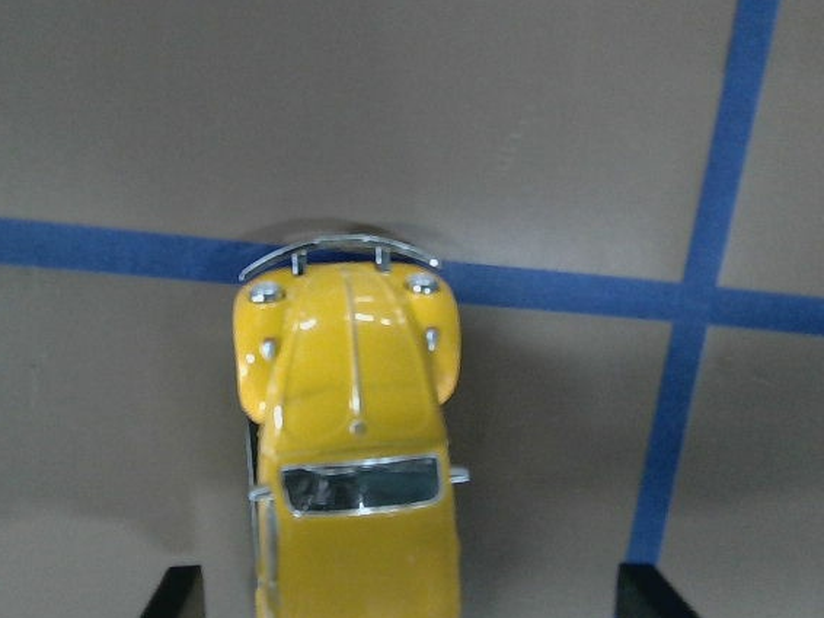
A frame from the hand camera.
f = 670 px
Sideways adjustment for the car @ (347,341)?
Close to 1.5 centimetres left.
